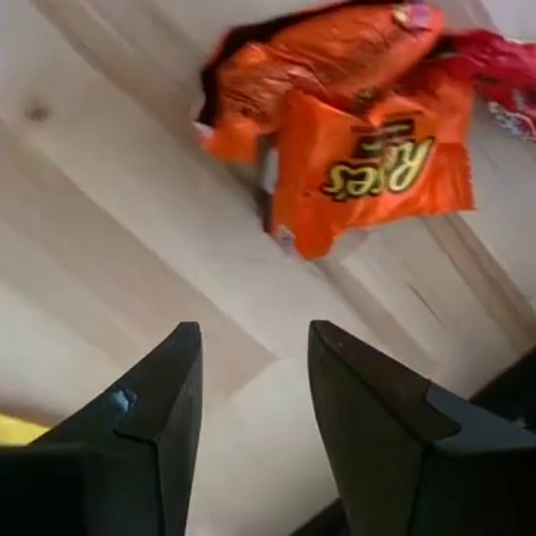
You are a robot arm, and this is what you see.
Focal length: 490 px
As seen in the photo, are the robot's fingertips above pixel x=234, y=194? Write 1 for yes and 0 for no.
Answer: 0
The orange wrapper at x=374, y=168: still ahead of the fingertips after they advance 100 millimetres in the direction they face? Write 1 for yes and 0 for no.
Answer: 0
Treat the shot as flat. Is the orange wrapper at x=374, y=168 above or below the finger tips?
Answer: above
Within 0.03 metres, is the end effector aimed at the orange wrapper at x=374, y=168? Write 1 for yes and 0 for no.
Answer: 0
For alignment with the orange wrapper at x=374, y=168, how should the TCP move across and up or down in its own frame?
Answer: right: 33 millimetres and up: 33 millimetres
